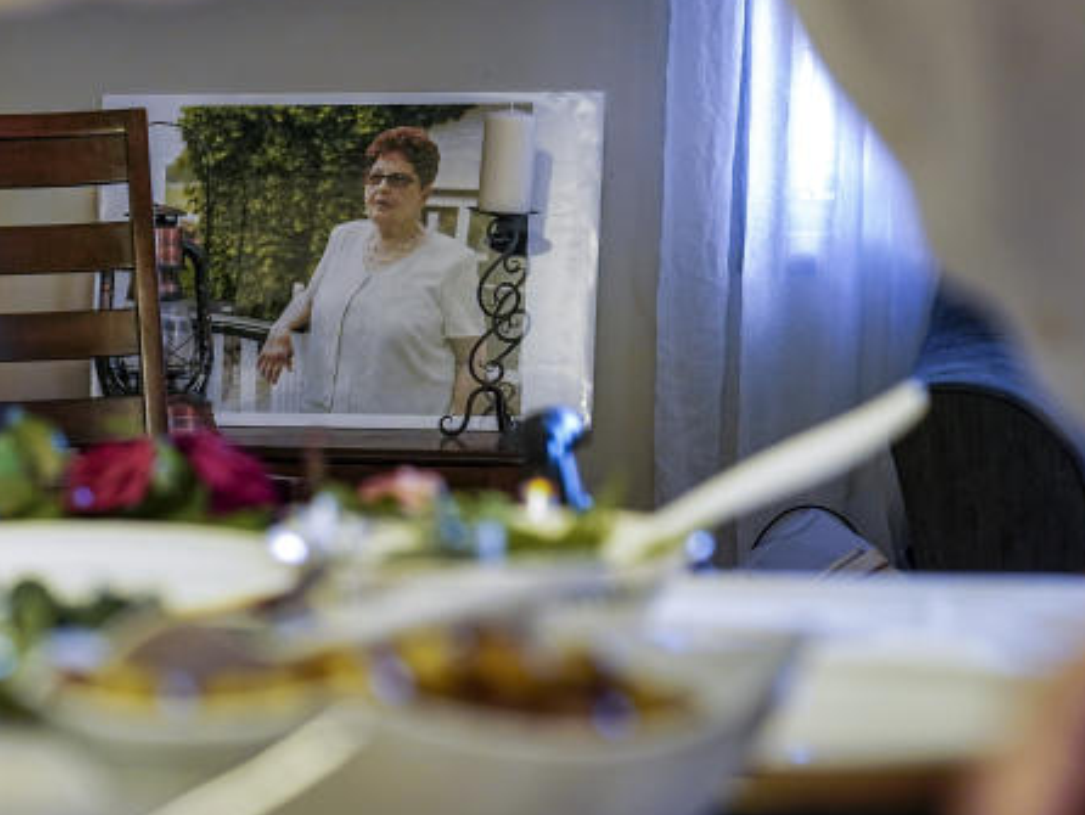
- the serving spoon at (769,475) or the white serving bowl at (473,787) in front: the white serving bowl
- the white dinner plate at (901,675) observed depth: 159.7 cm
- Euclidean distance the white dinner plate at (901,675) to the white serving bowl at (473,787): 44.5 cm
